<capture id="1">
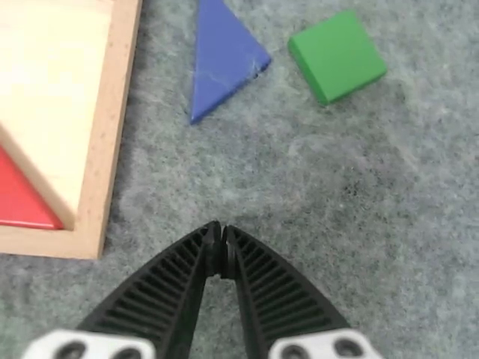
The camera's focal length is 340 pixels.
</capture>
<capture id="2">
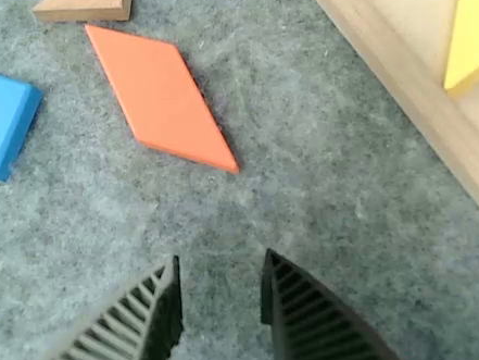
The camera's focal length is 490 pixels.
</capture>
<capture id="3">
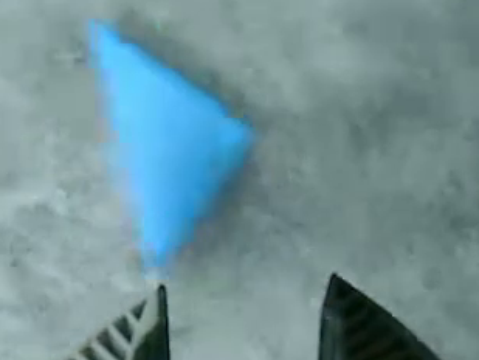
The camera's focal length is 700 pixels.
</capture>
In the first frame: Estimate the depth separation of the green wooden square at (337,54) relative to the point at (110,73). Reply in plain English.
The depth gap between the point at (110,73) and the farther green wooden square at (337,54) is 0.9 in.
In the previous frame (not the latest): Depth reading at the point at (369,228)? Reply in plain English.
The photo places the point at (369,228) at a depth of 6.3 in.
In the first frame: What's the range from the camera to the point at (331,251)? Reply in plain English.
Seen from the camera, the point at (331,251) lies at a depth of 6.2 in.
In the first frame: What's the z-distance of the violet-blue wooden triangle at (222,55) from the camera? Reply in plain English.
The camera sees the violet-blue wooden triangle at (222,55) at a depth of 6.1 in.
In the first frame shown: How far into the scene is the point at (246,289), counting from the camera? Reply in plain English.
The camera is separated from the point at (246,289) by 3.8 in.
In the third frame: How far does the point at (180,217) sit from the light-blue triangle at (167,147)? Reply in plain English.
The distance from the light-blue triangle at (167,147) to the point at (180,217) is 0.5 in.
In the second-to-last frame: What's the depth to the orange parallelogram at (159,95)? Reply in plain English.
The range from the camera to the orange parallelogram at (159,95) is 6.7 in.
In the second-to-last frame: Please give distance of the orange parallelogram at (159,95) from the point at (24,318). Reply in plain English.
The vector from the orange parallelogram at (159,95) to the point at (24,318) has a length of 3.5 in.
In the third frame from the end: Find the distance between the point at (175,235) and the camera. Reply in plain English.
The point at (175,235) sits 5.8 in from the camera.
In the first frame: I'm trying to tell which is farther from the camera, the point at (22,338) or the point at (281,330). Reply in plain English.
Of the point at (22,338) and the point at (281,330), the more remote from the camera is the point at (22,338).
